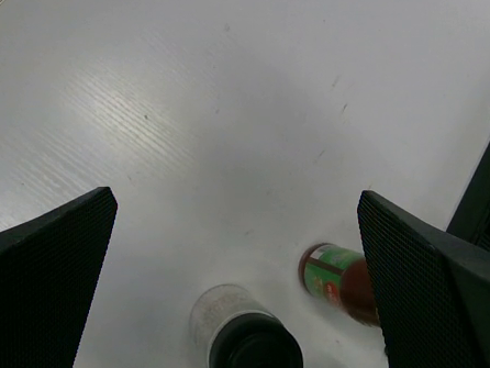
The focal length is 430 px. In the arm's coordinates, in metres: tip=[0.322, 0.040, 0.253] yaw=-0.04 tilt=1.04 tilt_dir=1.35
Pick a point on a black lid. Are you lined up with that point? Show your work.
Black lid: pixel (256, 363)
Where the gripper would land if lowered vertically: (164, 199)
Gap right in the picture ≈ 0.053 m
Gap up in the picture ≈ -0.106 m
Picture right, in the arm's axes = (cos(yaw), sin(yaw)) = (cos(-0.04), sin(-0.04)) = (0.999, -0.040)
Picture up, in the arm's axes = (-sin(yaw), cos(yaw)) = (0.040, 0.999)
Move = gap right × picture right + gap up × picture up = 0.053 × (0.999, -0.040) + (-0.106) × (0.040, 0.999) = (0.049, -0.108) m
Goal = tip + move = (0.322, 0.040) + (0.049, -0.108) = (0.371, -0.068) m
Length of the move = √(0.049² + (-0.108)²) = 0.119 m
Lined up (within 0.02 m)? 0.119 ≥ 0.02, so no
